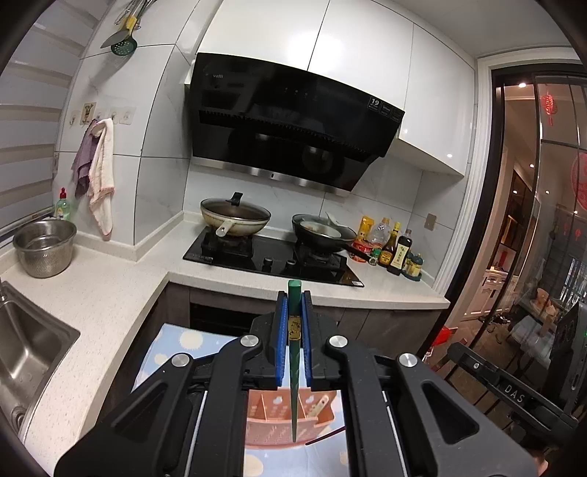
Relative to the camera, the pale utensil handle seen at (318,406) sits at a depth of 32.6 cm.
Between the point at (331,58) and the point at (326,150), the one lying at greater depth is the point at (326,150).
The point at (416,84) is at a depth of 76.8 cm.
